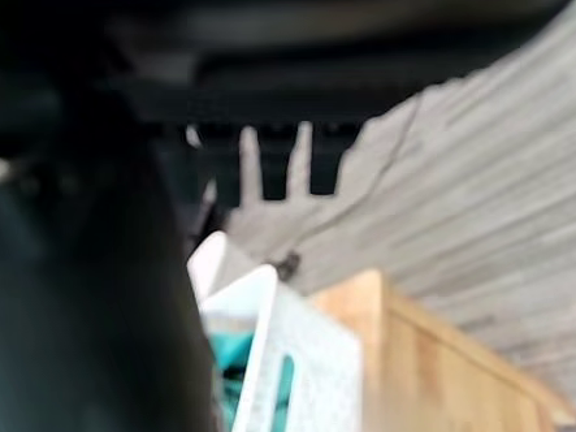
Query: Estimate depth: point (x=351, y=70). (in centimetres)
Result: I'd estimate 6.2 centimetres.
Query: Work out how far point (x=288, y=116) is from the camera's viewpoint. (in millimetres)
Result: 76 millimetres from the camera.
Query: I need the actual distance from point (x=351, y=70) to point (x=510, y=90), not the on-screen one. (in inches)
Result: That's roughly 46.0 inches.
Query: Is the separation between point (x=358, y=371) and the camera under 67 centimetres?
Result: Yes
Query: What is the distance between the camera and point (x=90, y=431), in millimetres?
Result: 70 millimetres.
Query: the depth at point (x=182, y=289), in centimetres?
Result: About 8.2 centimetres from the camera.
